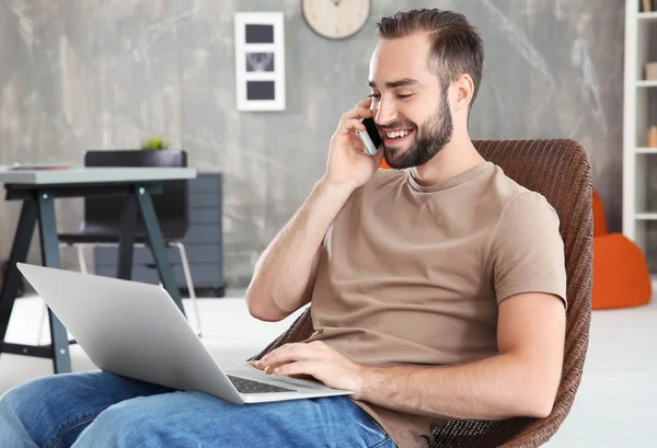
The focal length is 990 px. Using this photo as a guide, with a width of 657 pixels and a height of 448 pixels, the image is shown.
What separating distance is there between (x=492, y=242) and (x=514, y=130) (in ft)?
16.4

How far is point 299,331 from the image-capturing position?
6.28ft

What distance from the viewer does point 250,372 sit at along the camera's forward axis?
1557 mm

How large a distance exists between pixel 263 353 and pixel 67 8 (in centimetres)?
499

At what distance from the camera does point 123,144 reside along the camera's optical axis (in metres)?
6.38

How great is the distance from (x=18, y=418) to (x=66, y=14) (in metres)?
5.27

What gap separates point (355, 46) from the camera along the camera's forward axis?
6344 millimetres

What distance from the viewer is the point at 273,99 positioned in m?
6.32

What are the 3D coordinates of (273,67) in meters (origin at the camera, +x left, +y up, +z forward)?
(0.35, 1.00, 6.30)

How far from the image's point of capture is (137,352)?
4.73 feet

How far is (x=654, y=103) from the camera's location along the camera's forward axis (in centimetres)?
628

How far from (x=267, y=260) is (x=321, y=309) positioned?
0.16 m

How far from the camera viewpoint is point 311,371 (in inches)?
56.1

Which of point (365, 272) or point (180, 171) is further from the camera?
point (180, 171)

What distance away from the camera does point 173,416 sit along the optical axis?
127 cm

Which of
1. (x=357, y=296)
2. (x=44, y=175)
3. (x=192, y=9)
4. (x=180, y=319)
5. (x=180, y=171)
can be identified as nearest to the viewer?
(x=180, y=319)

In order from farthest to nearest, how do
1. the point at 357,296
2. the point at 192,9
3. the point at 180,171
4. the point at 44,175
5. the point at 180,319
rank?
the point at 192,9, the point at 180,171, the point at 44,175, the point at 357,296, the point at 180,319

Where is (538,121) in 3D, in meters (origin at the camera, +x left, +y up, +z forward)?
(-1.36, 0.67, 6.39)

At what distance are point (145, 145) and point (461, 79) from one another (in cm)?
458

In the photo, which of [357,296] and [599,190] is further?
[599,190]

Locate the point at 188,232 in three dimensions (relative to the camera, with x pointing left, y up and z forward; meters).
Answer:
(0.84, -0.05, 5.95)

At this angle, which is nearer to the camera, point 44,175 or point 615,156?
point 44,175

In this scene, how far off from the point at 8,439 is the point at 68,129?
5.14m
